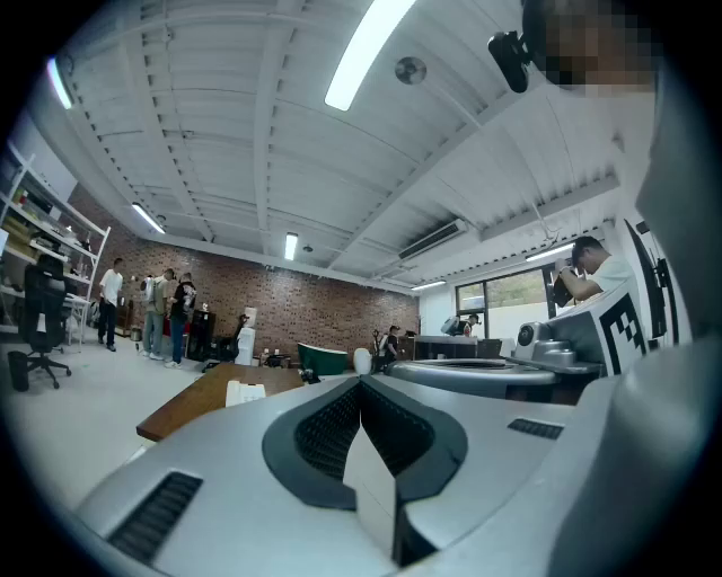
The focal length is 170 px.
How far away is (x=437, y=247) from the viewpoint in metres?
2.510

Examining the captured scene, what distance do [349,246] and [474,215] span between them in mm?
2140

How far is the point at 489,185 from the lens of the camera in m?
1.553

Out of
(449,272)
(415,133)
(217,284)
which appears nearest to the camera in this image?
(415,133)

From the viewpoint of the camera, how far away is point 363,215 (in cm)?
250.2

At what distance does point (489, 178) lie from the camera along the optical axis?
146.8cm

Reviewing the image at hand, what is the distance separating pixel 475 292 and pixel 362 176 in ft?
13.279

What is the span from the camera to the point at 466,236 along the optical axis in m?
2.110

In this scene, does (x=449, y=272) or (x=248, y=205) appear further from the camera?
(x=449, y=272)

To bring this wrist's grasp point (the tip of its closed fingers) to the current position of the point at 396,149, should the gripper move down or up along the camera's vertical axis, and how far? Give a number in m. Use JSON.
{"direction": "up", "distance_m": 1.391}

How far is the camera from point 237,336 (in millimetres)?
2466

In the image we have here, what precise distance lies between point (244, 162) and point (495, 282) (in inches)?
213.05

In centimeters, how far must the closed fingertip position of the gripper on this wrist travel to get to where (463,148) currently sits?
187.7

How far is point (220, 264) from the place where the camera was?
10.598 ft

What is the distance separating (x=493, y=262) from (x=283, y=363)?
199.06 inches

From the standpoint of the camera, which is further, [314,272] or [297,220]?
[314,272]

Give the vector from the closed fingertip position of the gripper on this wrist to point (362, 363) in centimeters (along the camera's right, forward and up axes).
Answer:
(10.6, 365.0, -179.7)

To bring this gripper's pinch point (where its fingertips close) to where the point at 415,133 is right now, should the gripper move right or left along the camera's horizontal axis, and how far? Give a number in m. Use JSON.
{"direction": "right", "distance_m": 0.519}

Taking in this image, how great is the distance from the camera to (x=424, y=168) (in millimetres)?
1471

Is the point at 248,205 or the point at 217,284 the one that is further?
the point at 217,284

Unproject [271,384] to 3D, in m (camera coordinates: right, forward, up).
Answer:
(-0.490, 0.822, -0.571)

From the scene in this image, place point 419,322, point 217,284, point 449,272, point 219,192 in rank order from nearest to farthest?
point 219,192, point 217,284, point 449,272, point 419,322

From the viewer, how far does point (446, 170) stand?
1522mm

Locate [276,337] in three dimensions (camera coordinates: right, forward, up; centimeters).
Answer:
(-178.2, 345.5, -117.1)

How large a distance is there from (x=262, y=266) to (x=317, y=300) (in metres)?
1.540

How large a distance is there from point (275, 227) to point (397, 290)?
374.9 cm

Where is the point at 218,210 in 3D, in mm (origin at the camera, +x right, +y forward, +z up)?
(-2456, 2354, 1316)
